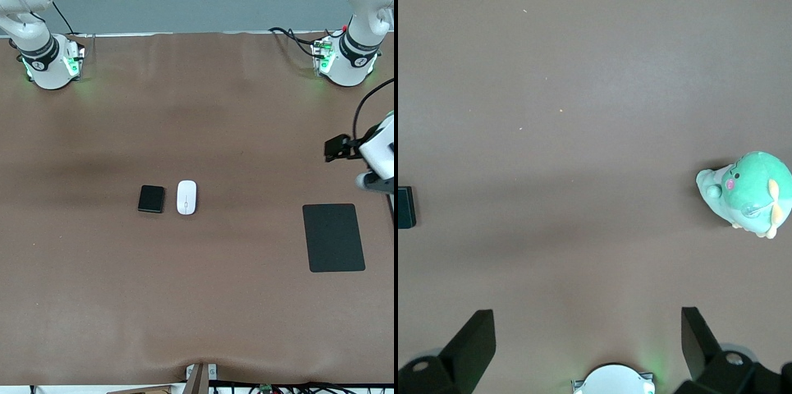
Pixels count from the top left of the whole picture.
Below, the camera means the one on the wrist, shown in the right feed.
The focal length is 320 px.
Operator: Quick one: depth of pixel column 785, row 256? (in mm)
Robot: 650mm.
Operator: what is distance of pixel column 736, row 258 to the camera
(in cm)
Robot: 65.4cm.
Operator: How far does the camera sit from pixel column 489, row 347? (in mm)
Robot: 146mm.
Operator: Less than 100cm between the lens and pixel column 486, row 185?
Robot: Yes.
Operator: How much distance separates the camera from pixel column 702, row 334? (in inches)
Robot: 4.7in.
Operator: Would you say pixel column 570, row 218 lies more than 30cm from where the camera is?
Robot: Yes.
